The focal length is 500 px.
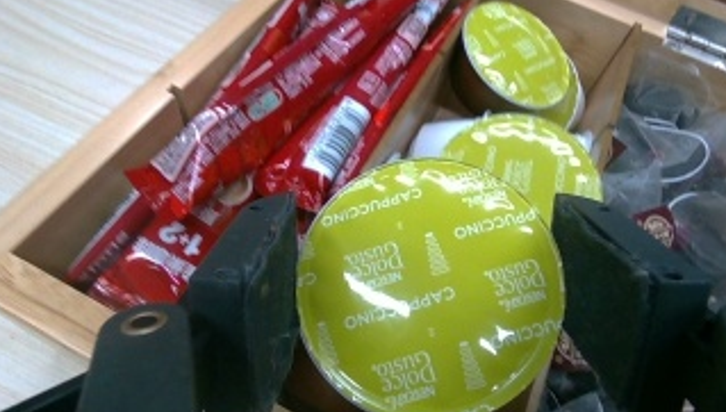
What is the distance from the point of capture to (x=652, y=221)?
0.563 feet

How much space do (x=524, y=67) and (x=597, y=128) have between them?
0.04m

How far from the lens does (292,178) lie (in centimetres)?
15.9

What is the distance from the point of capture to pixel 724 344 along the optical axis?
2.40 inches

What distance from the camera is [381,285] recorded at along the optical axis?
0.08m

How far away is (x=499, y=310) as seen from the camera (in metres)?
0.08

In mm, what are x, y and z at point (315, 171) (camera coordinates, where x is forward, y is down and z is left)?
(158, -11, 15)

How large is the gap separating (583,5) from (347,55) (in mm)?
119

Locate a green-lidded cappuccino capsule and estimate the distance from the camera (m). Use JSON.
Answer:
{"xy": [431, 290], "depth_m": 0.080}

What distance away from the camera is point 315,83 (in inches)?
6.75

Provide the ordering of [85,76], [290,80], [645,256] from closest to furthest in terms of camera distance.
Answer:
[645,256] < [290,80] < [85,76]

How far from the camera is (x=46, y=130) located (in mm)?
243

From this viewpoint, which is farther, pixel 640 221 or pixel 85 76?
pixel 85 76

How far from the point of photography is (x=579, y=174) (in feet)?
0.50

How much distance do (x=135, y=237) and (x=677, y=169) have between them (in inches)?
7.79

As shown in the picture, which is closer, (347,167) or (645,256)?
(645,256)

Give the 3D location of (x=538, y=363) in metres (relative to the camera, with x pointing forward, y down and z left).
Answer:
(0.077, 0.025, -0.028)

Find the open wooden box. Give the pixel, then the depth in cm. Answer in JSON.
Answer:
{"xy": [37, 258], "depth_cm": 14.0}

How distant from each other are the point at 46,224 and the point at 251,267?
0.322 feet
